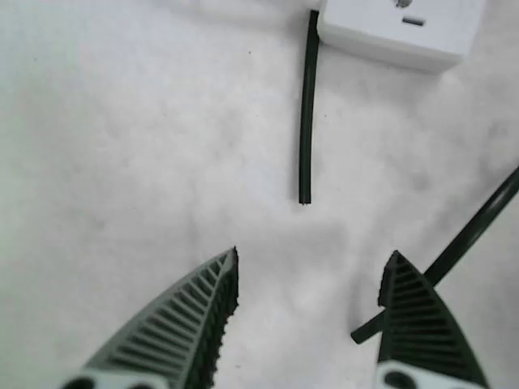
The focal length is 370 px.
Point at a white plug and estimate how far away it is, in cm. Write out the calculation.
Position in the image: (418, 34)
Endpoints: (319, 36), (474, 36)
Size in pixels = 474 - 319 = 155 px
Real size ≈ 4.6 cm
Depth = focal length · real size / size in pixels = 370 · 4.6 / 155 = 11.0 cm
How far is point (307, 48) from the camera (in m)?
0.123
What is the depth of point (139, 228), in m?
0.140
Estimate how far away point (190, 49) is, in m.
0.129
